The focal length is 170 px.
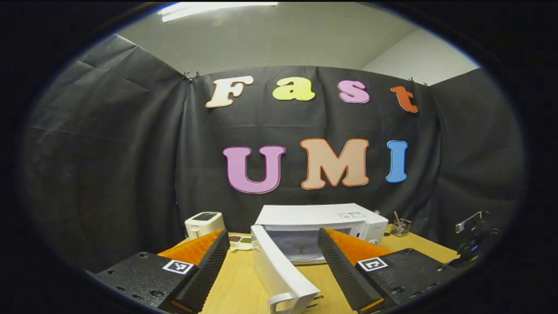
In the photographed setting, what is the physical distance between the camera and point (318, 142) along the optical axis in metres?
0.786

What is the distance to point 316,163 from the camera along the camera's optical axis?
30.86 inches

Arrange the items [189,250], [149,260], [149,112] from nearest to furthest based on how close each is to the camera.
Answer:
[149,260] < [189,250] < [149,112]

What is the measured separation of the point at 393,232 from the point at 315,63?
5.034ft

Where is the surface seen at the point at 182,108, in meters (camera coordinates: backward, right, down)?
(-0.817, -0.548, -0.326)

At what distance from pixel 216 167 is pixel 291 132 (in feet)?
1.357

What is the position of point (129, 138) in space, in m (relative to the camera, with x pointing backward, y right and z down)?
(-0.521, -0.652, -0.111)

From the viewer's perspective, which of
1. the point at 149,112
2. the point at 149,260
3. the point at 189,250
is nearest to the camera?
the point at 149,260

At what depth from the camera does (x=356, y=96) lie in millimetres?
799

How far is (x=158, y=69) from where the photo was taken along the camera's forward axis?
2.033 ft

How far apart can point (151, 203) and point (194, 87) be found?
2.434 ft

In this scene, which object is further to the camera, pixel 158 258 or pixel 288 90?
pixel 288 90

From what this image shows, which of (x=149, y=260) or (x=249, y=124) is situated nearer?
(x=149, y=260)

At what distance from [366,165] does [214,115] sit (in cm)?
82.0

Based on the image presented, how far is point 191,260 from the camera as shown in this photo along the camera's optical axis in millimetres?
74

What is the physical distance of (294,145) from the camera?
0.795 m

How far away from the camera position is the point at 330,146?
0.786 m

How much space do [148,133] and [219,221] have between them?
23.54 inches

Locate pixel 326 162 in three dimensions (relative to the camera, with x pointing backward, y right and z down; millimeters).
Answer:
(-784, 226, 28)

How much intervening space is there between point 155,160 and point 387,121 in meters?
1.250

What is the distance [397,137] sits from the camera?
789 mm

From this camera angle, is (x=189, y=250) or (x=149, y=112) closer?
(x=189, y=250)

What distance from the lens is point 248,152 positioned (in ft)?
2.593
